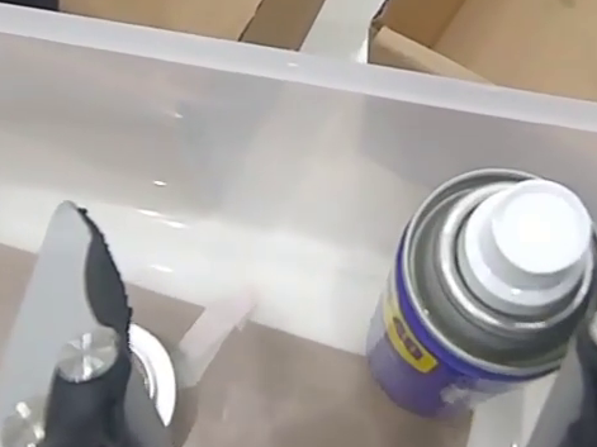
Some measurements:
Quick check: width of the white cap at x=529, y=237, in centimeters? 2.5 centimeters
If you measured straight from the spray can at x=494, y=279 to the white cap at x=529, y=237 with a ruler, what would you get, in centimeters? 1.2 centimeters
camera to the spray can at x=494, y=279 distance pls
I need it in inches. 4.3 inches
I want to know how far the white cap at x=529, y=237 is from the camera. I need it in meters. 0.102 meters
